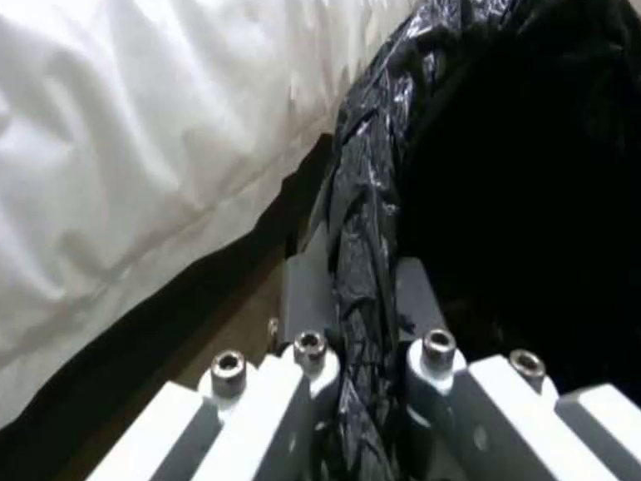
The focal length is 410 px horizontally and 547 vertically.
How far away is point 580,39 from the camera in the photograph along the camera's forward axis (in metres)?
0.153

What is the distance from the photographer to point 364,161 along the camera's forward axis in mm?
113

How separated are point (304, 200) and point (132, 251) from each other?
44.4cm

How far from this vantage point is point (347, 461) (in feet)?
0.284

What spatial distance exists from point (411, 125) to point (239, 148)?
28.1 cm

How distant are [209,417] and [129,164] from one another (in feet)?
0.790

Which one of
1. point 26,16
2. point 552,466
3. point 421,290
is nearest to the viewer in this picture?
point 552,466

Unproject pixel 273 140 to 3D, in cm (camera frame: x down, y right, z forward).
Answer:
(-8.0, -5.0, 43.0)

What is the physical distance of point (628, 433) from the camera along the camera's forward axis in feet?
0.228

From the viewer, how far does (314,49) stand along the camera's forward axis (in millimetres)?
504

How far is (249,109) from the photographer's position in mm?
386

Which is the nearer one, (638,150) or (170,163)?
(638,150)

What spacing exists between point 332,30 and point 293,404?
20.47 inches

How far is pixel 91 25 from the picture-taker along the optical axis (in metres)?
0.249

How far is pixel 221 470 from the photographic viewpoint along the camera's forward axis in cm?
6.5

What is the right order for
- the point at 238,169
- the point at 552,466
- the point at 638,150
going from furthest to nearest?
the point at 238,169, the point at 638,150, the point at 552,466

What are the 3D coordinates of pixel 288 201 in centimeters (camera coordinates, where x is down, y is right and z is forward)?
(-4.7, -5.2, 65.6)

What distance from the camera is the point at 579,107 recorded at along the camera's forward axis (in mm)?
171

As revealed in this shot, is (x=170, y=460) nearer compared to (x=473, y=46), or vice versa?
(x=170, y=460)

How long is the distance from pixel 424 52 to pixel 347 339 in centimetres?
7.0

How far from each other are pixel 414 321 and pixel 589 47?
0.388 ft

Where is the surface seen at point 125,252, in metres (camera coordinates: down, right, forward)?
(0.007, -0.147, 0.300)

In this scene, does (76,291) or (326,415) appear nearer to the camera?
(326,415)
